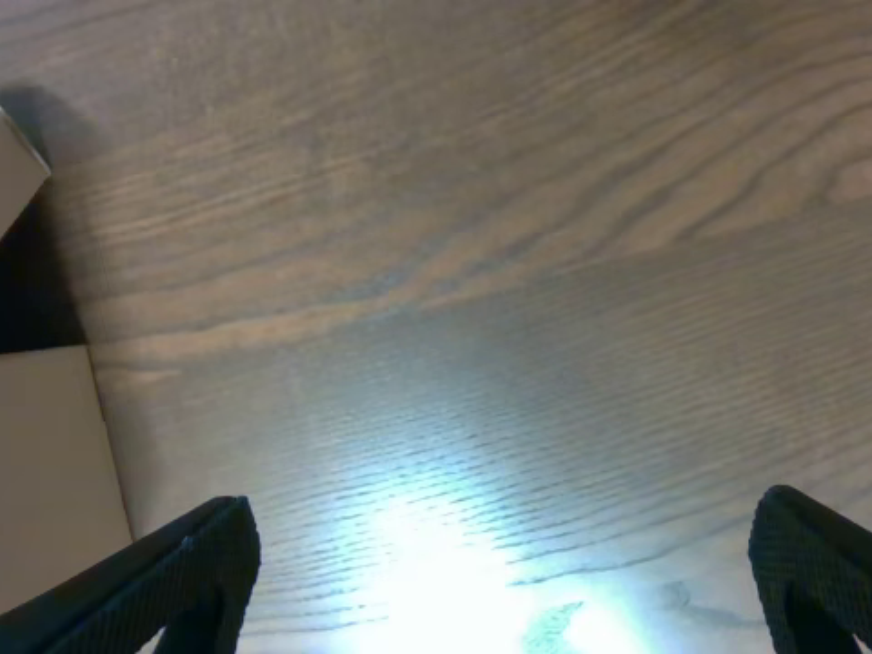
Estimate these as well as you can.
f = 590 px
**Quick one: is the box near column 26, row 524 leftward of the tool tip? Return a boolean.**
true

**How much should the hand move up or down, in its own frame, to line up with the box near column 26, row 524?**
down by 13.1cm

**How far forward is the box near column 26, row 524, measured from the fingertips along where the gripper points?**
14.0cm

